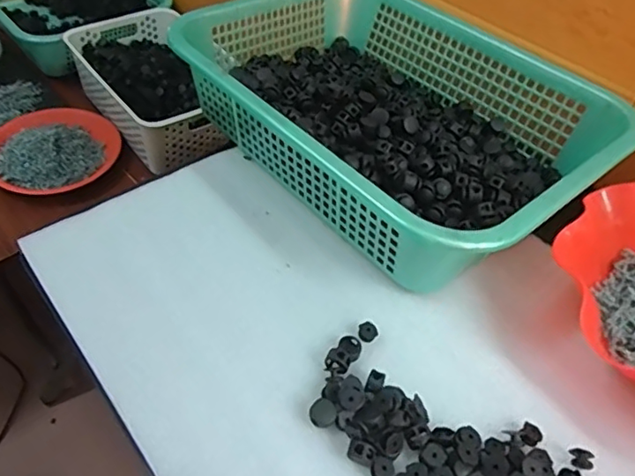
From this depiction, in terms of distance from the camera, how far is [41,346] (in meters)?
1.172

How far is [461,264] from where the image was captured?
445mm

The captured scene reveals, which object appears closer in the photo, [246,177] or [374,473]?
[374,473]

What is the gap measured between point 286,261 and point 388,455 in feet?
0.564

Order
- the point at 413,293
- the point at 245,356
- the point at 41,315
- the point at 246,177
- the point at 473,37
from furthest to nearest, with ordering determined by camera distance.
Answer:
the point at 41,315
the point at 473,37
the point at 246,177
the point at 413,293
the point at 245,356

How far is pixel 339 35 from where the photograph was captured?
0.695 metres

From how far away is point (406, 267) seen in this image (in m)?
0.449

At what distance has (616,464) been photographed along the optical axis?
1.312 ft

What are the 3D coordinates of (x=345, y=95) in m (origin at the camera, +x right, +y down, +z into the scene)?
(0.027, -0.140, 0.537)

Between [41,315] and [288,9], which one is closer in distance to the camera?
[288,9]

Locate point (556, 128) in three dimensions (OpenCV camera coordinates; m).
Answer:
(0.239, -0.112, 0.575)

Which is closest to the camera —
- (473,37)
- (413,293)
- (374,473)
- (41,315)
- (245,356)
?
(374,473)

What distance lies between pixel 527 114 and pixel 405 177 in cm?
24.5

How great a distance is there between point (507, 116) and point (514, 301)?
0.224 m

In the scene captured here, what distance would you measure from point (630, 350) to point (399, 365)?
0.561 feet

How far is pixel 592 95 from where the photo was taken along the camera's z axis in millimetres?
542

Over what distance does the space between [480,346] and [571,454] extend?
0.088 metres

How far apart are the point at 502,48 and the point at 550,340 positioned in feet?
1.015

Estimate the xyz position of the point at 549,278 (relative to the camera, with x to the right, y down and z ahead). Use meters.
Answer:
(0.196, 0.033, 0.500)

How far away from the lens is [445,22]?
2.062ft

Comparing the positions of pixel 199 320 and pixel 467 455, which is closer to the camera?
pixel 467 455

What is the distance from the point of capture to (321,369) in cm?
41.0

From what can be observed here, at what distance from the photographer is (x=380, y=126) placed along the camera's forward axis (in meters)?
0.506
